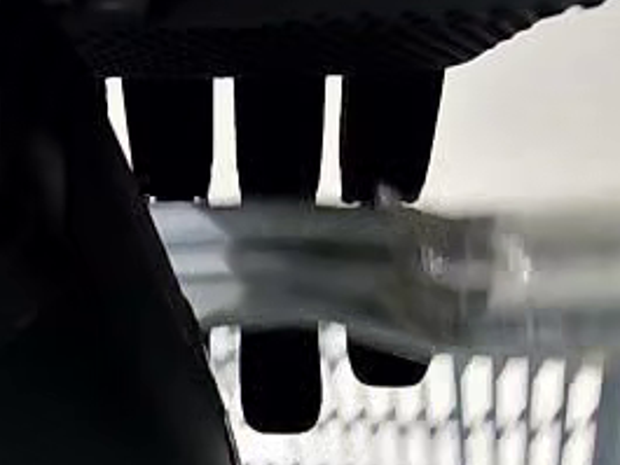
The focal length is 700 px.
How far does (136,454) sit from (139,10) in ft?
0.129

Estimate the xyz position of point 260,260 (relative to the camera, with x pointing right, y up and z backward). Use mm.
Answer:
(-7, -4, -105)

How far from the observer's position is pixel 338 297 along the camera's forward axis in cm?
10.7

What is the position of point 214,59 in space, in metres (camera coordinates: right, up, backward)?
(-0.010, 0.018, -0.074)

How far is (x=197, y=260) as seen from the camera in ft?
0.334

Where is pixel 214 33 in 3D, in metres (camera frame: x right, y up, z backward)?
(-0.009, 0.018, -0.067)

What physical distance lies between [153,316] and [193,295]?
39mm

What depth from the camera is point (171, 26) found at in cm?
6.2

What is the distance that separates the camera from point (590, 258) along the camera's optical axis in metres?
0.108

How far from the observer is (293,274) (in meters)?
0.106

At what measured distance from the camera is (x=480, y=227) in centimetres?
11.5

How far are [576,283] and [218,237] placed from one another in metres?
0.051

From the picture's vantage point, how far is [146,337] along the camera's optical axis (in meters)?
0.060

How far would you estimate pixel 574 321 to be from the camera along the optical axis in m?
0.104

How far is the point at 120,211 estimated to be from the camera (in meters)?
0.058
